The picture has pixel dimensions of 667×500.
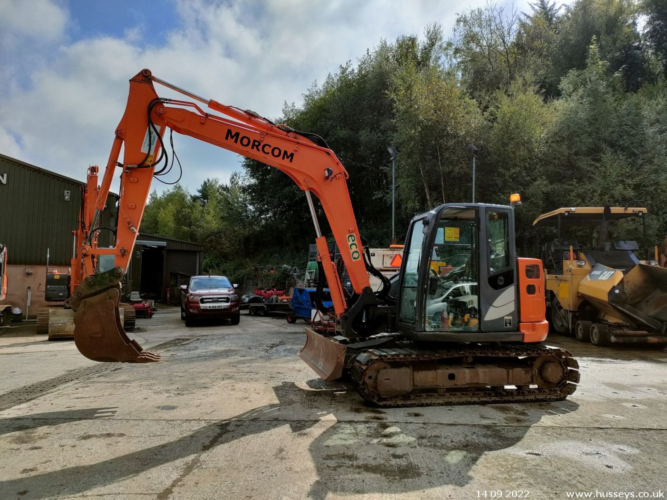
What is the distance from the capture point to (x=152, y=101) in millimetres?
5492

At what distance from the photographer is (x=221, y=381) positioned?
6.38 m

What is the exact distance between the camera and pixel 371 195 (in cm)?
2470

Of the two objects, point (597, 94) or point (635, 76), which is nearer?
point (597, 94)

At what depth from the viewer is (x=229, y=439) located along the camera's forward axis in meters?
4.09

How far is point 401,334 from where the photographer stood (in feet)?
18.9

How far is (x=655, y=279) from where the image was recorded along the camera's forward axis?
365 inches

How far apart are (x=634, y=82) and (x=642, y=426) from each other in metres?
27.1

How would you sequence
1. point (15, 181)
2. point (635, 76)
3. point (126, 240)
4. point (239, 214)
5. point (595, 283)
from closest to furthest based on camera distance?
point (126, 240) → point (595, 283) → point (15, 181) → point (635, 76) → point (239, 214)

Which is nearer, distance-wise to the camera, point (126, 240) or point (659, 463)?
point (659, 463)

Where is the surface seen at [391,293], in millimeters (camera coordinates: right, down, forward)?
(856, 647, 6574)

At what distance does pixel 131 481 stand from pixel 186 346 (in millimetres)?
6810

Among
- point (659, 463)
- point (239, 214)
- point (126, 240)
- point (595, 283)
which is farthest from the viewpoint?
point (239, 214)

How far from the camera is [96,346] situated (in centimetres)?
470

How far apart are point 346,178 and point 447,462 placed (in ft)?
12.8

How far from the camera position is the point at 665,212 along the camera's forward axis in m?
15.6

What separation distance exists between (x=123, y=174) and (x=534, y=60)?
23904mm

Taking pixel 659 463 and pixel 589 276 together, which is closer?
pixel 659 463

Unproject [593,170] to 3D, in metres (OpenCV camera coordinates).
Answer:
(9.49, -2.91, 16.28)

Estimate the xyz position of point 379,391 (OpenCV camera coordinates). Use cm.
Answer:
(53, 161, 508)

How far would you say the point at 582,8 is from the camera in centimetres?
2592

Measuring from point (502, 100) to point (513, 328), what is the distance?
591 inches

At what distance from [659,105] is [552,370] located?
18.2 metres
